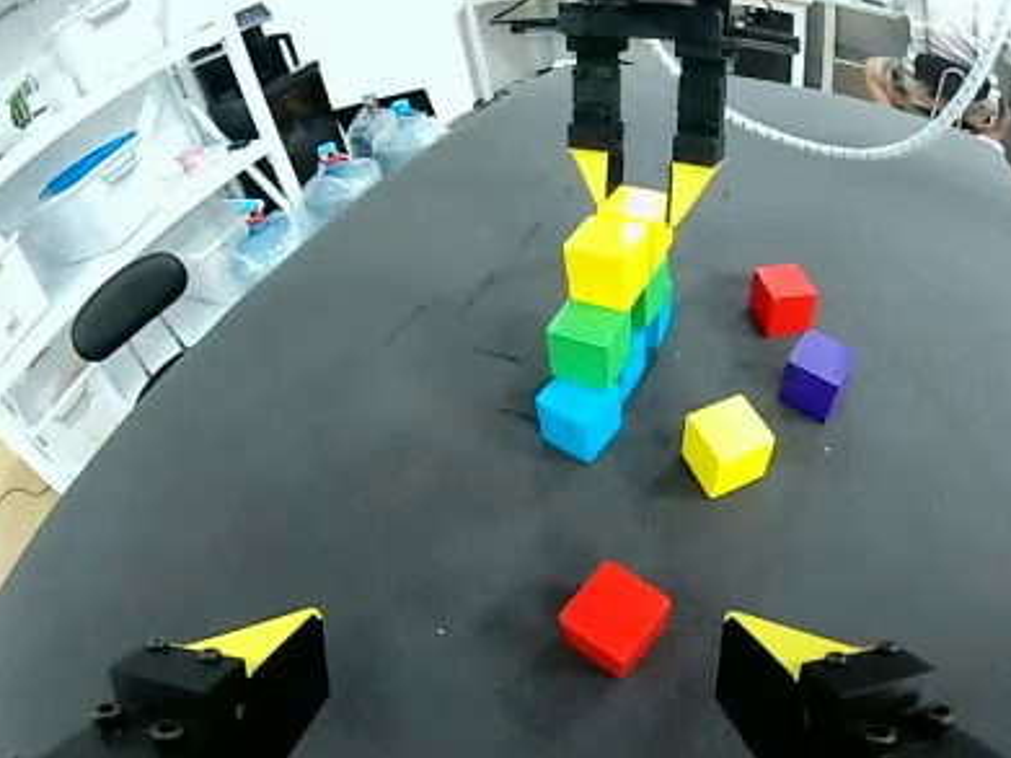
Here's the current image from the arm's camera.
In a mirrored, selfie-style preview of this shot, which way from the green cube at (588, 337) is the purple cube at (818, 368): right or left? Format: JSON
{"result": "left"}
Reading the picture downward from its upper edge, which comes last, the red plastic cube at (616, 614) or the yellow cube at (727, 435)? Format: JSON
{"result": "the red plastic cube"}
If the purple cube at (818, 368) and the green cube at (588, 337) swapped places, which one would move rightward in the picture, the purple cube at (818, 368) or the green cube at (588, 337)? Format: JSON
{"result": "the green cube"}
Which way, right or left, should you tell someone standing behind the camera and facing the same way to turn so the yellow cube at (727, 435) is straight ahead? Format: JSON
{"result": "right"}
